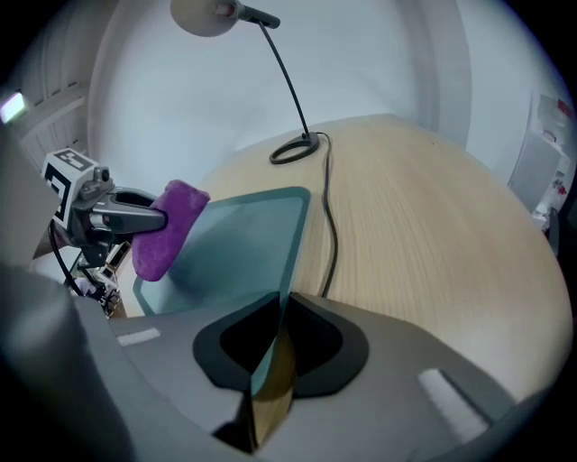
> What distance separates the point at (229, 245) from the camera?
166 millimeters.
> how far away is the tray at (242, 249) from the camera in this shot
156 millimeters.
> Find the cloth and give the pixel.
(166, 229)
